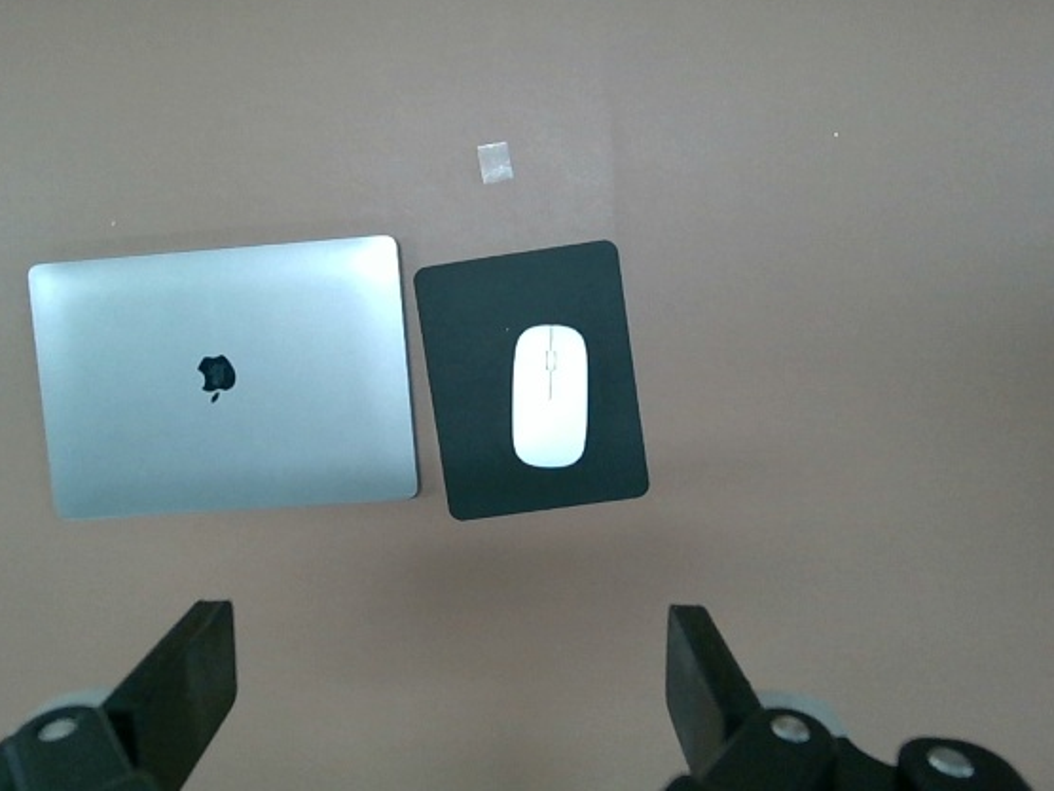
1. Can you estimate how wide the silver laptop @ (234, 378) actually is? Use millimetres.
About 206 mm
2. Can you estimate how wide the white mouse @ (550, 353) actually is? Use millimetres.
About 58 mm
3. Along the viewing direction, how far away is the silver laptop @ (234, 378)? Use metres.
About 0.587 m
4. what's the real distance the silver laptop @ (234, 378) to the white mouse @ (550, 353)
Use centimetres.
About 25.3 cm
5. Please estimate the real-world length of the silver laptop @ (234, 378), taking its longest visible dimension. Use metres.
About 0.303 m
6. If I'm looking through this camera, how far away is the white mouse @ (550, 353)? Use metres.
About 0.577 m
